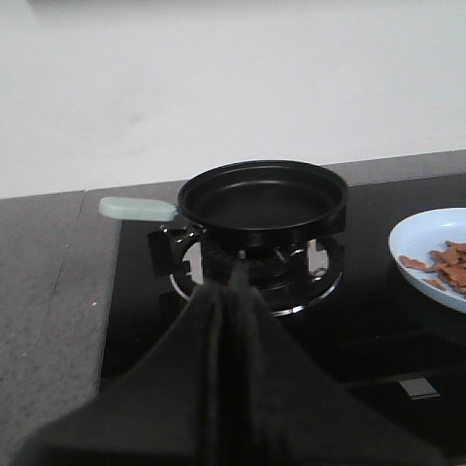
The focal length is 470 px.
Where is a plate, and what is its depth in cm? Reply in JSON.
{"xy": [422, 232], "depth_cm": 52.1}
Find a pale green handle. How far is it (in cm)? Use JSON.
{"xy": [115, 208], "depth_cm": 38.0}
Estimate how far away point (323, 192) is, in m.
0.483
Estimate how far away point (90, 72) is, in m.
0.646
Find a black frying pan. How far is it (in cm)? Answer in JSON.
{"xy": [263, 203], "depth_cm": 51.3}
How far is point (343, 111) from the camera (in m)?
0.727
